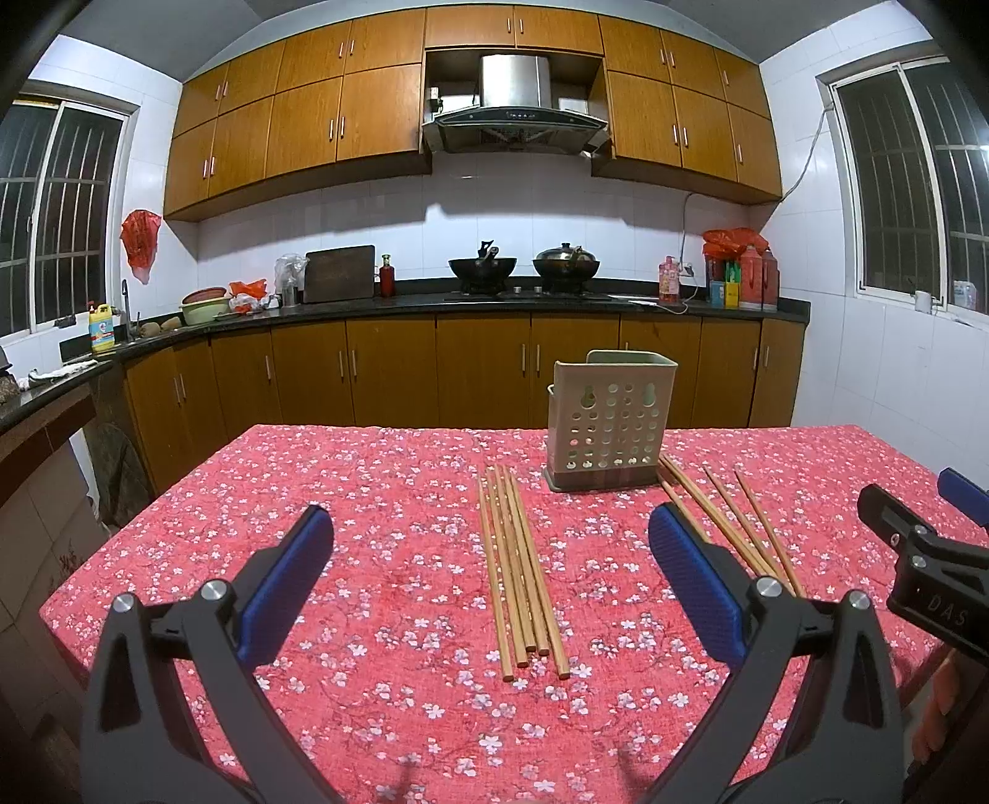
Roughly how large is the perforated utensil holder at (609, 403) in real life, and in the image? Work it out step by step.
Real size ≈ 15.7 cm
Opposite edges: (608, 488), (613, 351)
Apparent size = √((613 - 608)² + (488 - 351)²) = 137 px
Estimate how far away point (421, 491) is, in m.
0.407
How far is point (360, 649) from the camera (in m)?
0.203
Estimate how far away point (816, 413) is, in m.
1.472
